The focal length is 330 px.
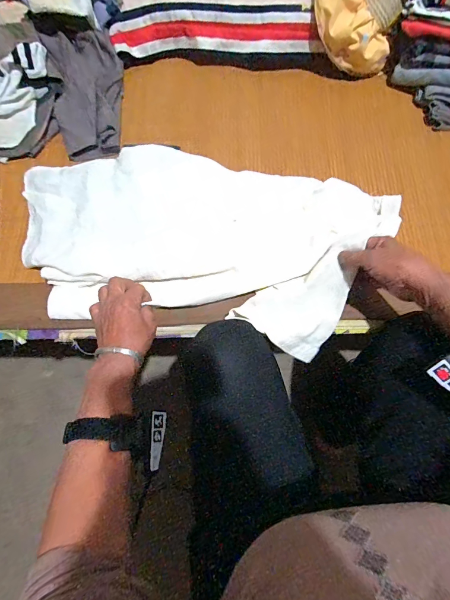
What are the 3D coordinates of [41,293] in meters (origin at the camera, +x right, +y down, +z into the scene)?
(-0.277, -0.009, 0.500)

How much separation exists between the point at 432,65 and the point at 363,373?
0.544 metres

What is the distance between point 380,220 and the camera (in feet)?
1.709

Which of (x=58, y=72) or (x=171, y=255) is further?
(x=58, y=72)

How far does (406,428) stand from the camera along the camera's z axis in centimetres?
46.0

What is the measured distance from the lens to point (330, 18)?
558mm

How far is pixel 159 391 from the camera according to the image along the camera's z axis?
40.1 cm

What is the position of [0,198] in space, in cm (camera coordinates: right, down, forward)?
(-38.5, -17.4, 56.8)

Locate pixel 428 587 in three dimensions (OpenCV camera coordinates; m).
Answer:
(0.123, 0.173, 0.200)

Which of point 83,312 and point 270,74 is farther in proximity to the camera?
point 270,74

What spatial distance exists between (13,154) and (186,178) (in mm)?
313

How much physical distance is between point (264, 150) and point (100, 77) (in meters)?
0.327

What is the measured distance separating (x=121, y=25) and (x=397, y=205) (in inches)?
23.47

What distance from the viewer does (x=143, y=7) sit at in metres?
0.598

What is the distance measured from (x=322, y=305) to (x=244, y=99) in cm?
41.4

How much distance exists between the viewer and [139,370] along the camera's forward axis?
1.282ft

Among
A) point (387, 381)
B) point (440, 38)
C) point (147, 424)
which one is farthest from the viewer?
point (440, 38)

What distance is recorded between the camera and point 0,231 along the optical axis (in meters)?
0.554

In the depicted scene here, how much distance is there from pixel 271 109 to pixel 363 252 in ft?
1.167

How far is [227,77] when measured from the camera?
2.043ft

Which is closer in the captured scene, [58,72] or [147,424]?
[147,424]

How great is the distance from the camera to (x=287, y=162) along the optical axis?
59.3 centimetres

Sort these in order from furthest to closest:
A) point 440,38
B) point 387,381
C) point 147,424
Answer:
point 440,38 > point 387,381 > point 147,424
